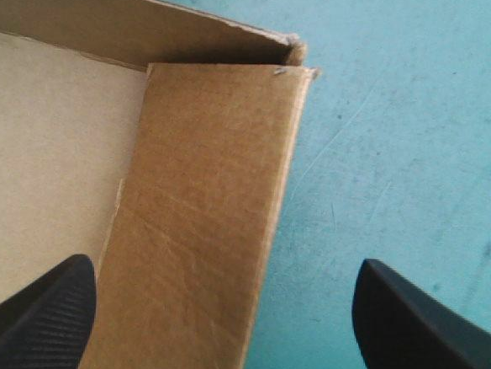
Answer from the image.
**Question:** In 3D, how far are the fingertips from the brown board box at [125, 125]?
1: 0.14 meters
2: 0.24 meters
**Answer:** 1

